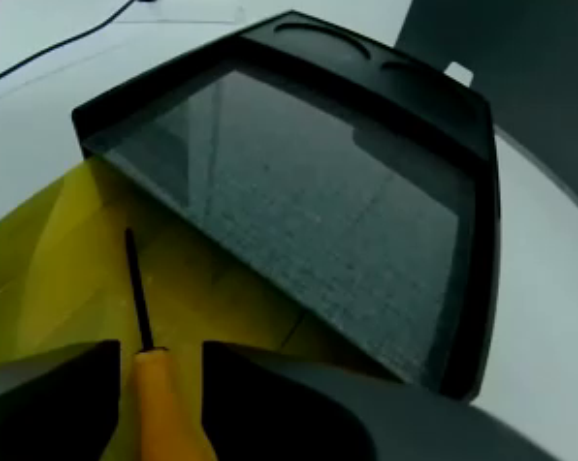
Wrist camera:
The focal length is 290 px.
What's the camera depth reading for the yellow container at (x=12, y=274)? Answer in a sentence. The scene depth at the yellow container at (x=12, y=274) is 11.6 centimetres.
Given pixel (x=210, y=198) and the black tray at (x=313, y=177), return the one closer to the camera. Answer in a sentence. In the depth comparison of pixel (x=210, y=198) and the black tray at (x=313, y=177), the closer one is pixel (x=210, y=198).
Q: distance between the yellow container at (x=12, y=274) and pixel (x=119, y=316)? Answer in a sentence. Measured point to point, the yellow container at (x=12, y=274) and pixel (x=119, y=316) are 7.1 centimetres apart.
